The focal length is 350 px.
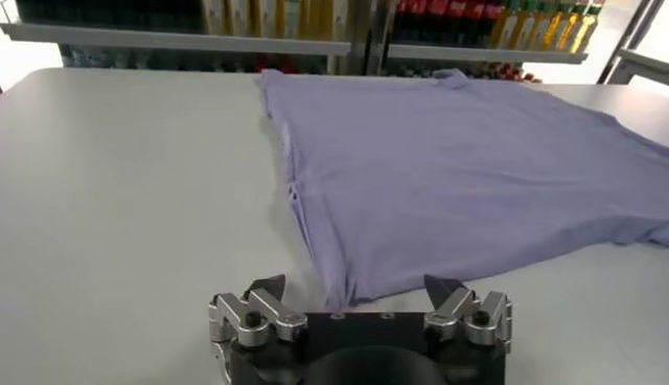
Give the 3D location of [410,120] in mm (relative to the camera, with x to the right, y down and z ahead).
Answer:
(103, -105, 470)

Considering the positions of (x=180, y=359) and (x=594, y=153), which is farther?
(x=594, y=153)

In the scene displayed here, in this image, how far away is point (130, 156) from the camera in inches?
12.98

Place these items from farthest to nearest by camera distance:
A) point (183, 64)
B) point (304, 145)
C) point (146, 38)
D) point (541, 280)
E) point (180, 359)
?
point (183, 64), point (146, 38), point (304, 145), point (541, 280), point (180, 359)

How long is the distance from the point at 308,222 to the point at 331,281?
62mm

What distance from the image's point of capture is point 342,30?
104.6 cm

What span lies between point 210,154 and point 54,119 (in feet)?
0.590

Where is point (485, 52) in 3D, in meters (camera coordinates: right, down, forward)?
(0.530, -0.510, 1.204)

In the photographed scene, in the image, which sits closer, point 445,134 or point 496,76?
point 445,134

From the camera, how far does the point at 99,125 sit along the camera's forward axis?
14.58 inches

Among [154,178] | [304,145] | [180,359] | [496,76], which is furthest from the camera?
[496,76]

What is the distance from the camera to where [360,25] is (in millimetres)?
1003

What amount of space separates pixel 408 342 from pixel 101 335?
0.542ft

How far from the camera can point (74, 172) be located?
0.985 feet

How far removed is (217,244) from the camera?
253 millimetres

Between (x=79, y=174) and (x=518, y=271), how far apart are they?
37.3 centimetres

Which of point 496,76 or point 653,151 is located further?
point 496,76

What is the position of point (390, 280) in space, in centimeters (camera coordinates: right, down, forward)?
(3.8, 5.6, 23.6)

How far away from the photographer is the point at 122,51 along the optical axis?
3.518ft

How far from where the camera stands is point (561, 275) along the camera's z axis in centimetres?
26.0

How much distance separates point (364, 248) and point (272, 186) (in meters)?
0.110

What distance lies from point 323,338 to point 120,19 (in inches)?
41.72

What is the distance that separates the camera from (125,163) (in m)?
0.320
